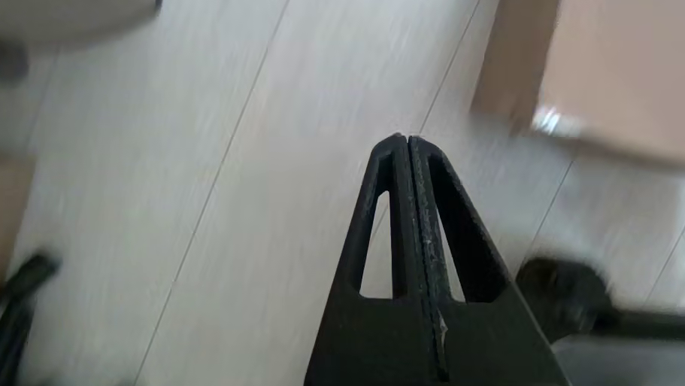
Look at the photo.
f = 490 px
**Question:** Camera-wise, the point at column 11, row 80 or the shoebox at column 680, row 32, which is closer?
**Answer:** shoebox at column 680, row 32

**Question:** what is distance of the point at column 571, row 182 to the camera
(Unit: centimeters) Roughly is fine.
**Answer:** 66

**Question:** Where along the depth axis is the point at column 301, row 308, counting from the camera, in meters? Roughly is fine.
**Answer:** 0.67

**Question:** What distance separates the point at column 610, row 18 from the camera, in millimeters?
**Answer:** 454

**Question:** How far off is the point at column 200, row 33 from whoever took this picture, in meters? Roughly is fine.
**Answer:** 0.57

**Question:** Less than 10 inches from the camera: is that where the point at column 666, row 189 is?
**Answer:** no

